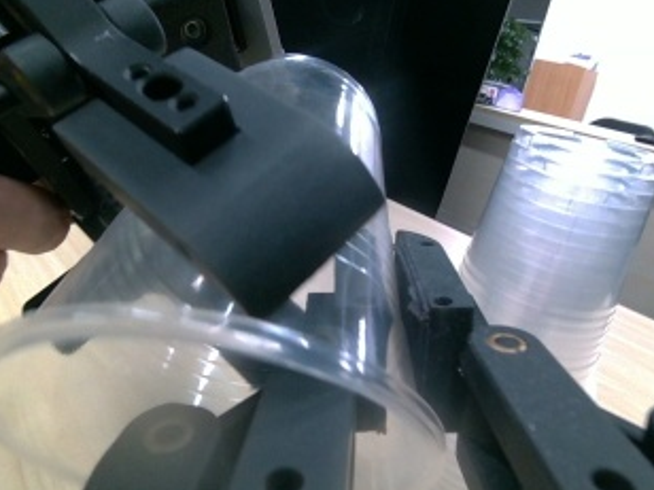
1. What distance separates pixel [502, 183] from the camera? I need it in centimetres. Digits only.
16.6
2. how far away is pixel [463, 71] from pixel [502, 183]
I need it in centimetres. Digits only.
129.9
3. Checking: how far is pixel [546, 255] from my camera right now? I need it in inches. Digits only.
6.0
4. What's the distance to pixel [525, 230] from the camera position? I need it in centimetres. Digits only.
15.6
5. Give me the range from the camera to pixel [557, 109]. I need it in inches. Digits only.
71.9
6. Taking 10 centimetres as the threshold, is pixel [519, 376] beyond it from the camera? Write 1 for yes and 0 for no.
0
